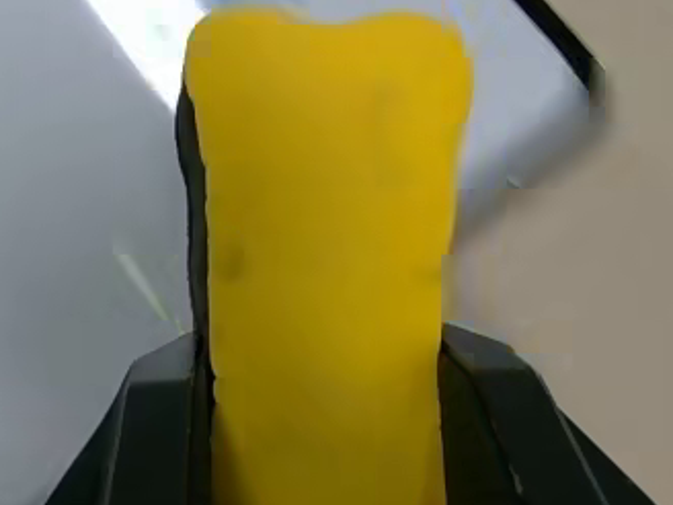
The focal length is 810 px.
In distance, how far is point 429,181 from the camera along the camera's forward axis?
0.305ft

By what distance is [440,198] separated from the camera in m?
0.094

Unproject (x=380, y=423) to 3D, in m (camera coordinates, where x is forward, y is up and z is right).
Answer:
(0.085, -0.018, 0.004)

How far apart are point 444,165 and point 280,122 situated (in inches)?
0.77

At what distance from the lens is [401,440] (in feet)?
0.280

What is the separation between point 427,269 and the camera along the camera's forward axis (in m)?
0.091

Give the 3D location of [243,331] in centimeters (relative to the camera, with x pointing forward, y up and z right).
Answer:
(8.5, -0.8, -1.0)

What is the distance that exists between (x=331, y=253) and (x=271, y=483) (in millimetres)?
25

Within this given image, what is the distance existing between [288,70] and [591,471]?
0.171 ft

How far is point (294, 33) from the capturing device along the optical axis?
9.4cm

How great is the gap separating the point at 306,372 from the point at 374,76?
34mm

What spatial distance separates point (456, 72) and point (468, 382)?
0.038 meters

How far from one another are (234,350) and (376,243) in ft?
0.063

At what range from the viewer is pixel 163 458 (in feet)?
0.223

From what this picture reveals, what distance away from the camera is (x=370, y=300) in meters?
0.087

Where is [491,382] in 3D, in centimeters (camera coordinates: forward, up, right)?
(8.1, -1.3, 1.5)

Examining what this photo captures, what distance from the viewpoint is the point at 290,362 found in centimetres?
8.4

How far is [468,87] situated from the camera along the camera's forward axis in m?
0.100
